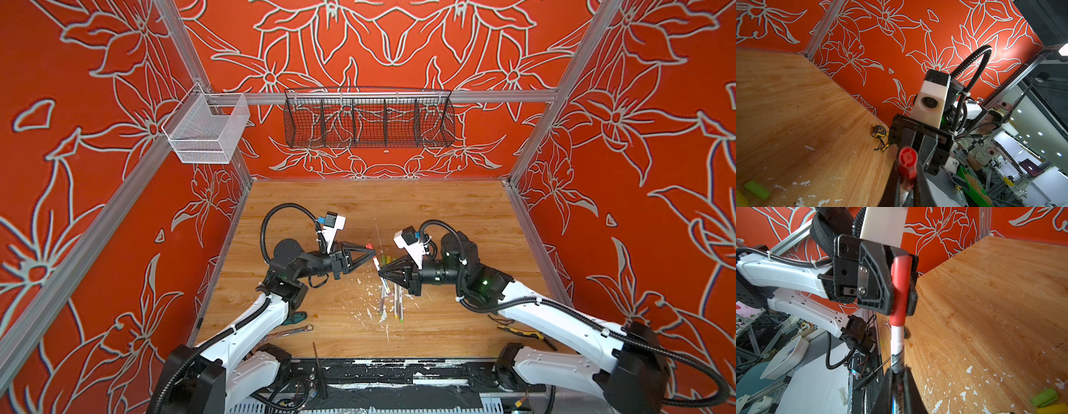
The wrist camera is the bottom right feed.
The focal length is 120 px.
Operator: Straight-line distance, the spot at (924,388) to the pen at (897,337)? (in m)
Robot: 0.293 m.
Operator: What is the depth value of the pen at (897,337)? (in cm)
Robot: 7.8 cm.
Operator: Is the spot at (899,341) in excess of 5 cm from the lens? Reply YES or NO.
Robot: YES.
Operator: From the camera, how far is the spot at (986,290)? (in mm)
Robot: 408 mm.
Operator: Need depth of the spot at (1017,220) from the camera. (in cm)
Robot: 50.0 cm.
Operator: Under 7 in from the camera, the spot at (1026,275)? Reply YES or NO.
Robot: NO.
